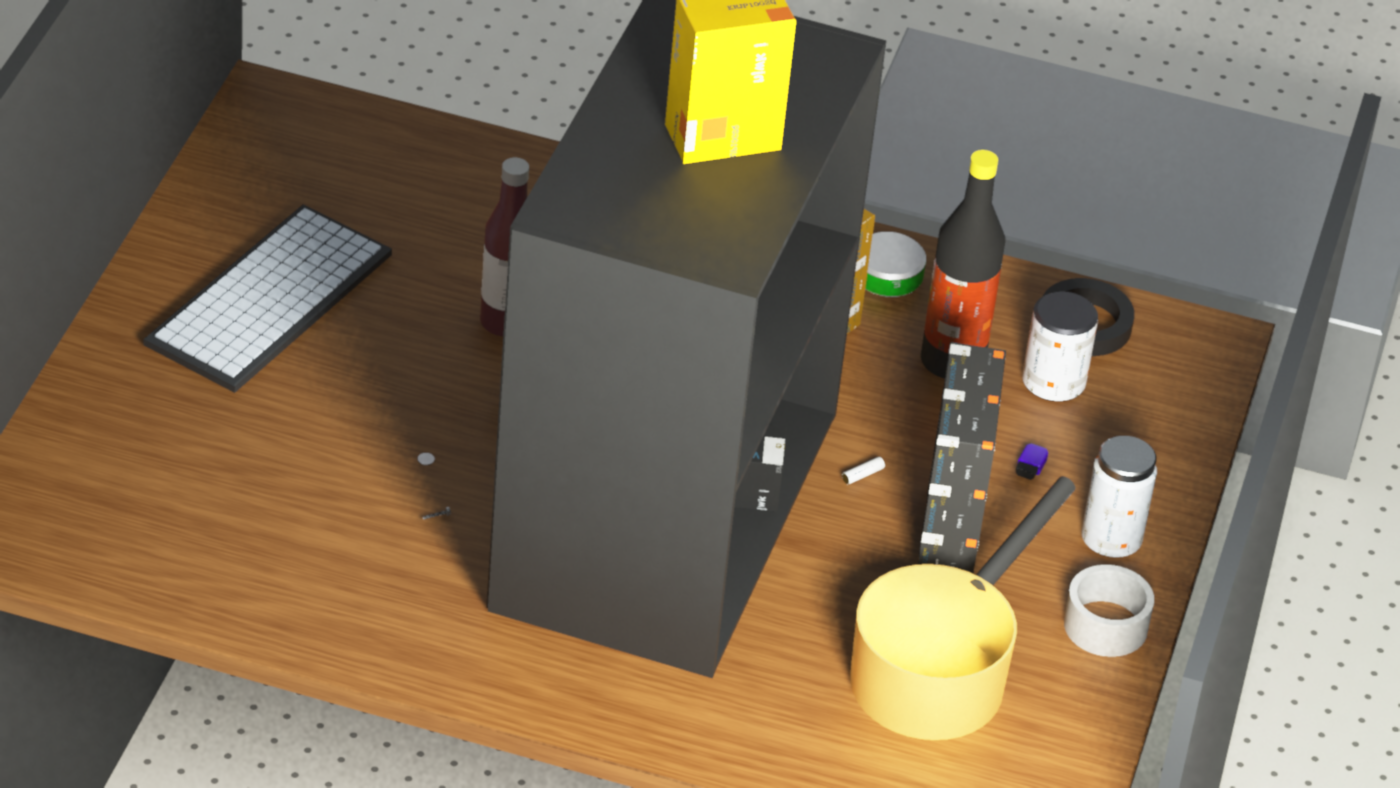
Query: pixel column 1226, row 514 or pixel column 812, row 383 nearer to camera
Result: pixel column 812, row 383
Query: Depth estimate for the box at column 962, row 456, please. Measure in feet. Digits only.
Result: 15.3
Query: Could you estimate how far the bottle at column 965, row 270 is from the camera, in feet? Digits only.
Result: 16.2
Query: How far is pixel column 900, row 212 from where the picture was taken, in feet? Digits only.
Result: 20.2
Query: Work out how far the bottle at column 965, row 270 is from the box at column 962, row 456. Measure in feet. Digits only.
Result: 1.1
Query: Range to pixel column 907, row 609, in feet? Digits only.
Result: 15.5
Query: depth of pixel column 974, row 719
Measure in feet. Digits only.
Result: 15.2
